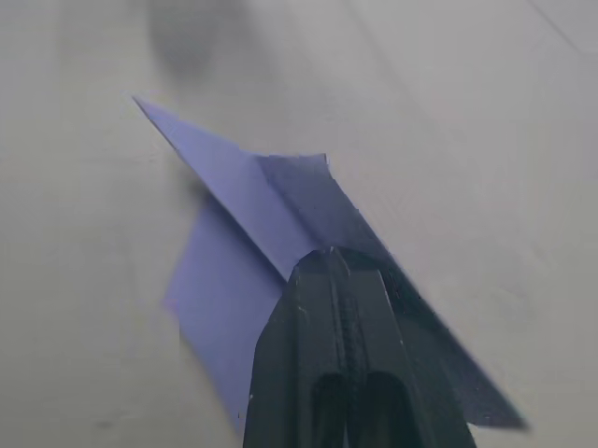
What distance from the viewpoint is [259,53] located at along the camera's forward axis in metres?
0.194

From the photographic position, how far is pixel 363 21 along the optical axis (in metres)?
0.225

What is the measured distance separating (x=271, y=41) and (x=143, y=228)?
131mm

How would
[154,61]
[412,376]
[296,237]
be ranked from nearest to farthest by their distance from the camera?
[412,376] < [296,237] < [154,61]

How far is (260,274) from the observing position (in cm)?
10.8

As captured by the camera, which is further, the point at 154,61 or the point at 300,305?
the point at 154,61

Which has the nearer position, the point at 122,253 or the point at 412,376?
the point at 412,376

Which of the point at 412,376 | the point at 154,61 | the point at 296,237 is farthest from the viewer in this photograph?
the point at 154,61

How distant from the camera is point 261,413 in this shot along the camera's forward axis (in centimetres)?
5.5

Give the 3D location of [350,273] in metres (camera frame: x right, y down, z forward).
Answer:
(0.011, 0.011, 0.075)

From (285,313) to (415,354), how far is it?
2.4cm

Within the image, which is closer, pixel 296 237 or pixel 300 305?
pixel 300 305

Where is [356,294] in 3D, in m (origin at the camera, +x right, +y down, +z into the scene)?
(0.011, 0.014, 0.070)

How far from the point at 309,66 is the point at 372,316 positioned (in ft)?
0.544

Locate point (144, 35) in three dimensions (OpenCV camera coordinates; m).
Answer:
(-0.080, -0.096, 0.187)

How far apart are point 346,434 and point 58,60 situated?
198 mm

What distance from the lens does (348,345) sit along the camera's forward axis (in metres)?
0.062

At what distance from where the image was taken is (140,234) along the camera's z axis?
4.98 inches

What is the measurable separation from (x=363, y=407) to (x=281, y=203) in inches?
2.69

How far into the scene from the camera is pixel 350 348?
0.061m

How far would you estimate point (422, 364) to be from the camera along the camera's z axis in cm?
6.1

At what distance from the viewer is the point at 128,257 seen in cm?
12.4

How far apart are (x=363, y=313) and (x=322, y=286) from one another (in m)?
0.010
